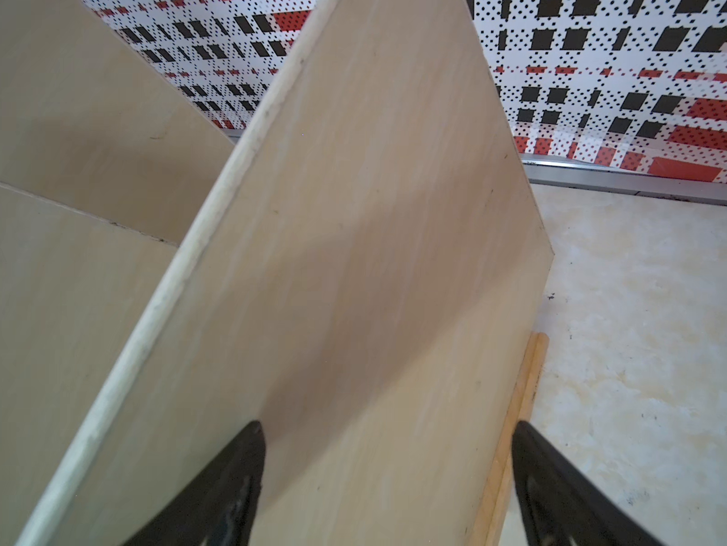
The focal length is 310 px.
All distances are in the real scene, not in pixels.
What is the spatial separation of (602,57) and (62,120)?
489 millimetres

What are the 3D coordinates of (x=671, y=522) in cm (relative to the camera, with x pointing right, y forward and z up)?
(28.0, 26.1, -21.1)

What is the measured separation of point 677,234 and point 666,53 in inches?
7.02

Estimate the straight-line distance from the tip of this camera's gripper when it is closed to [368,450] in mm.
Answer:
55

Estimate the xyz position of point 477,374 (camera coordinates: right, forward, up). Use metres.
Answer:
(0.085, 0.222, -0.070)

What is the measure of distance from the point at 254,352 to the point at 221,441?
0.080ft

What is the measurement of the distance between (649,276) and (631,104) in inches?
7.28

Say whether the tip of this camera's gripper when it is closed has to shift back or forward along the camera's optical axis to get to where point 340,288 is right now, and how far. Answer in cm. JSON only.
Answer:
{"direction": "forward", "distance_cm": 2.1}

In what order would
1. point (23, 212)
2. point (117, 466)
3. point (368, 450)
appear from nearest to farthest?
point (117, 466), point (368, 450), point (23, 212)

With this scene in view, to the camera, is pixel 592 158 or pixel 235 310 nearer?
pixel 235 310

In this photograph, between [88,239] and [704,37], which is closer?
[88,239]

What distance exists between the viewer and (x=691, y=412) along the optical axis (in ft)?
0.910

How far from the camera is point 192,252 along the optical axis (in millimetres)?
80

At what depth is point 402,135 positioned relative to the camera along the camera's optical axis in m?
0.129

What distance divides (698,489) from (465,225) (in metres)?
0.334

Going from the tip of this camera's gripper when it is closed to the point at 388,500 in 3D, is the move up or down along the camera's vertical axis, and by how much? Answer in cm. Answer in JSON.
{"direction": "down", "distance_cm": 6.3}

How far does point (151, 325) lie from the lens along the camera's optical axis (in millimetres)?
76

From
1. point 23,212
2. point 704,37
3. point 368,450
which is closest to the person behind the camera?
point 368,450

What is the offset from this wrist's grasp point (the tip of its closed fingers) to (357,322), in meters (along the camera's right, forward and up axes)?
(-0.009, 0.031, 0.030)

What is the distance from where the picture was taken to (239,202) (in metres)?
0.085

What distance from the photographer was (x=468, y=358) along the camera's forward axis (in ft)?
0.684

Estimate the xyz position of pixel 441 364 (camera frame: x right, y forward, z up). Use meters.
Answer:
(0.048, 0.183, -0.051)

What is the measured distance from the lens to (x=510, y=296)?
24.6 cm

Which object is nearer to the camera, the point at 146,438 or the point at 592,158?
the point at 146,438

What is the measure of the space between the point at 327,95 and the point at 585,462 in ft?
1.248

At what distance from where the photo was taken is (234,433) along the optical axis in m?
0.094

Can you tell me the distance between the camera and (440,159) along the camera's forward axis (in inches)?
5.94
